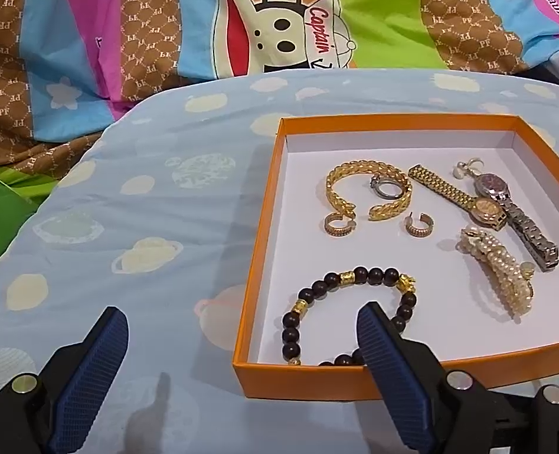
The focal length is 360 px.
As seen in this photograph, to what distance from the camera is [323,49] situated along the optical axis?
48.6cm

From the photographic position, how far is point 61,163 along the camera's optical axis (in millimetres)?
499

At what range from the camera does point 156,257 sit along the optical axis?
0.21 metres

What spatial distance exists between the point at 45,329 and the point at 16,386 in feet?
0.46

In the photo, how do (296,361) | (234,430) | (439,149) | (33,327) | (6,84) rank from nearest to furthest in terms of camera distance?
(234,430) < (296,361) < (33,327) < (439,149) < (6,84)

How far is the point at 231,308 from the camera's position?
18.1 cm

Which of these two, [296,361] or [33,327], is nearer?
[296,361]

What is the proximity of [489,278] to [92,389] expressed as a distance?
189mm

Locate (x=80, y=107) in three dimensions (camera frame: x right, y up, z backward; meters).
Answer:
(-0.332, 0.201, -0.522)

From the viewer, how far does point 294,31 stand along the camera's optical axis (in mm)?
475

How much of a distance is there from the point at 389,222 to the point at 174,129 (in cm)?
24.0

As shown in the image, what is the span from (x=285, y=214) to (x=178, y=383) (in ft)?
0.41

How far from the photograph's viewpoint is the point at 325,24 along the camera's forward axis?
49.2 cm

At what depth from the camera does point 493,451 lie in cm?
10.8

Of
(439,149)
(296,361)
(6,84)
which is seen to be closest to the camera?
(296,361)

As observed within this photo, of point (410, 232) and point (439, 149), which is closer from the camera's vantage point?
point (410, 232)

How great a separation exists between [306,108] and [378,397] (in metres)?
0.29

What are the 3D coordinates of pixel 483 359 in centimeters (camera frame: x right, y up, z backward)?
(7.5, -4.8, -11.1)

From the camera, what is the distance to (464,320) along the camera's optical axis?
15.8 cm

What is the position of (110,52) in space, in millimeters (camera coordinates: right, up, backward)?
(-281, 295, -515)

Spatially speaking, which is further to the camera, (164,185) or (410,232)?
(164,185)

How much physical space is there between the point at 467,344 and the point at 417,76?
1.229ft

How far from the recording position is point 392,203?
21.8 centimetres
